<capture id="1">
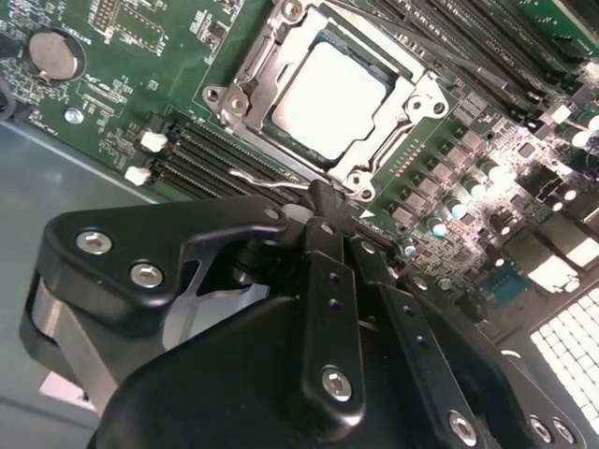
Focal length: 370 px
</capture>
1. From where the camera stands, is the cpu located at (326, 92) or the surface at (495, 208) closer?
the cpu located at (326, 92)
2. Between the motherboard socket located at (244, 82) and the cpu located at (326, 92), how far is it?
3.8 cm
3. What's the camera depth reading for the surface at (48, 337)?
7.6 cm
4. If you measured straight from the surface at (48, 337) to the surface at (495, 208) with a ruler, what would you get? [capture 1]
21.5 cm
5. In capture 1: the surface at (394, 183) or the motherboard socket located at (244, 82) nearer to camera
the motherboard socket located at (244, 82)
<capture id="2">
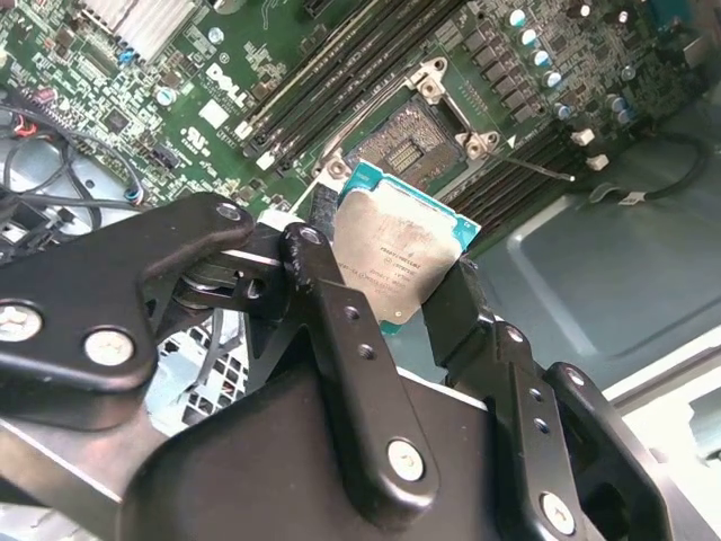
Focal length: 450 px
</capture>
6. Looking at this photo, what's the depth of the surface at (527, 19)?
24.4 cm
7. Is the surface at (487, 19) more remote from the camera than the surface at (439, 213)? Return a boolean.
true
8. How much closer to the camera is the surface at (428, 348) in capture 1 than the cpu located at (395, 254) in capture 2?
6.0 cm
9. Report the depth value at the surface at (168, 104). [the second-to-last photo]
18.1 cm
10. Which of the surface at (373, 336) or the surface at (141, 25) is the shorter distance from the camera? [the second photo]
the surface at (373, 336)
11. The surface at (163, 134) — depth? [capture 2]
26.8 cm
